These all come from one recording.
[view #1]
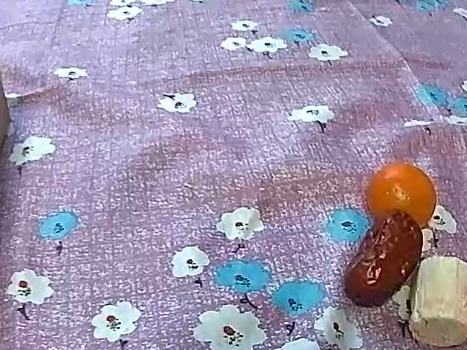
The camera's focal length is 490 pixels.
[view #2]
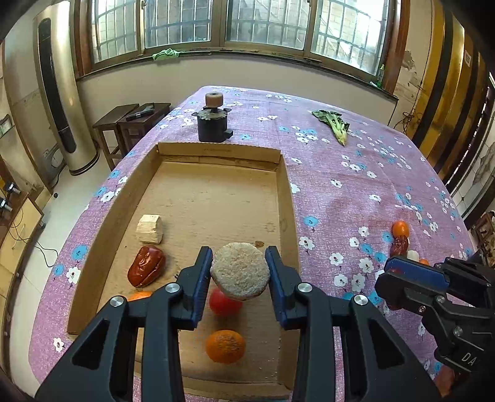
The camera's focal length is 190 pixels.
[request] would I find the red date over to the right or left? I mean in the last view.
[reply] Left.
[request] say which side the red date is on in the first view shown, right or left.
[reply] Right.
